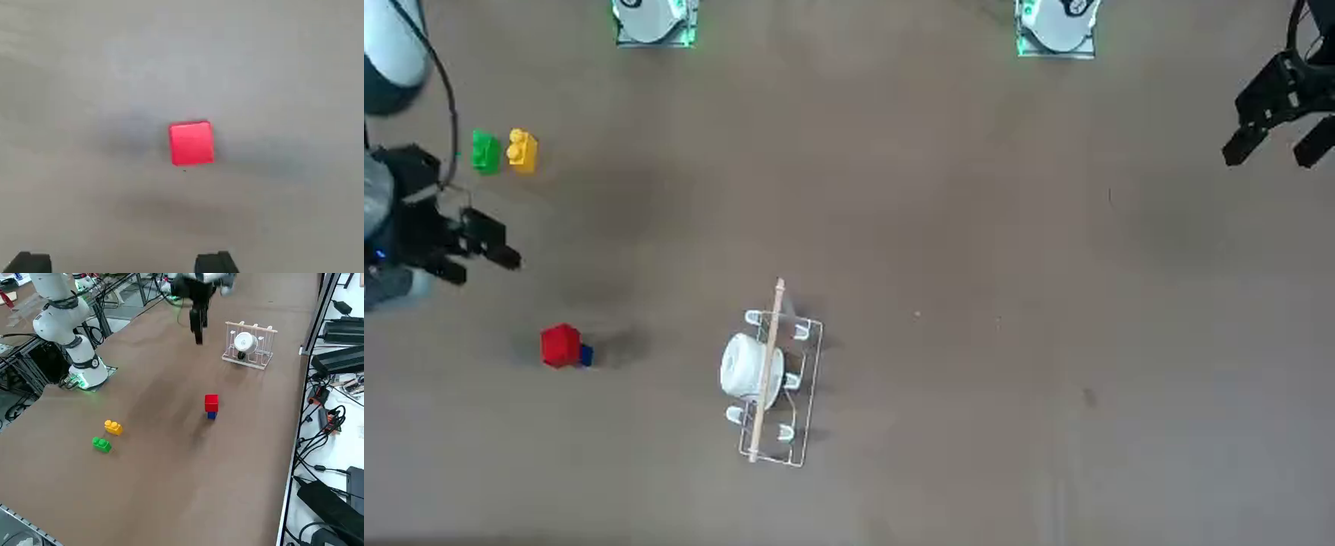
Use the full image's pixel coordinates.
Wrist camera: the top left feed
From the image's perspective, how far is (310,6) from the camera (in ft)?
1.625

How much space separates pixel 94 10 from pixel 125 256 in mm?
378

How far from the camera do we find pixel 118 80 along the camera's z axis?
49.6cm

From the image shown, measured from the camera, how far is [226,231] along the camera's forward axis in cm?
52.1

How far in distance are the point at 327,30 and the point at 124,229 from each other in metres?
0.414

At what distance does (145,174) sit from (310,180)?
9.63 inches

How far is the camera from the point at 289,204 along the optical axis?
1.704 feet

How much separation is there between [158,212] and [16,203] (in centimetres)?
22.6

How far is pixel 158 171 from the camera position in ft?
1.671

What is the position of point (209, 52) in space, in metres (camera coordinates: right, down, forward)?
(0.038, -0.119, 0.496)

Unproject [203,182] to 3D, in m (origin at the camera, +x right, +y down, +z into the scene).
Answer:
(0.032, 0.069, 0.513)

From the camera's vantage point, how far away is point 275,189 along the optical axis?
0.517m

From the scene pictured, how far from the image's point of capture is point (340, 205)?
522 mm

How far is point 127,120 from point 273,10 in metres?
0.258

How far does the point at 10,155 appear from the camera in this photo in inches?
19.71

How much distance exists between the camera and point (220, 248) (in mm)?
523

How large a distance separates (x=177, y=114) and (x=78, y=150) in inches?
6.28

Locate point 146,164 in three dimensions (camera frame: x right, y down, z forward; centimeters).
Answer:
(-5.3, 4.3, 50.8)
